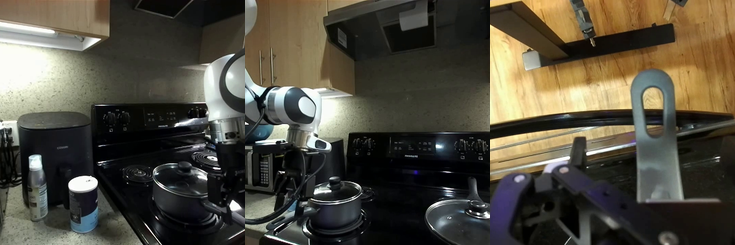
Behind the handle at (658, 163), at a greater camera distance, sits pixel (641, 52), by 99.4 cm.
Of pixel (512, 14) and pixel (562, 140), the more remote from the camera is pixel (562, 140).
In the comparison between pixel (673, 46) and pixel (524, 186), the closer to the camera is pixel (524, 186).
